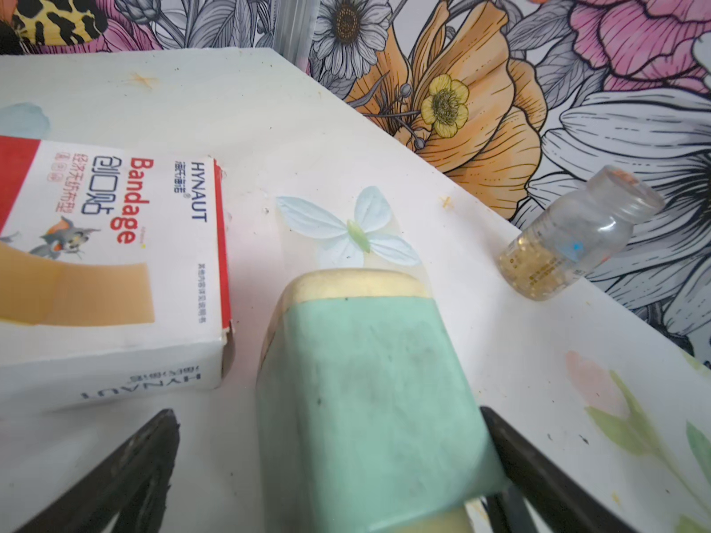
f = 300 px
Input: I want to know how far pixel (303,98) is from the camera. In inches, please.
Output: I'd say 13in.
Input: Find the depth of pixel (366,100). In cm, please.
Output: 42cm.
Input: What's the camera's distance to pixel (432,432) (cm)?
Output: Close to 8cm.
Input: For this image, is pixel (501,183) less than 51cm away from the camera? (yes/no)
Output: Yes.
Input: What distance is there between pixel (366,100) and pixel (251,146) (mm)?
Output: They're about 235mm apart.
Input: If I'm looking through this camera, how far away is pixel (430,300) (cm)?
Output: Depth: 10cm.
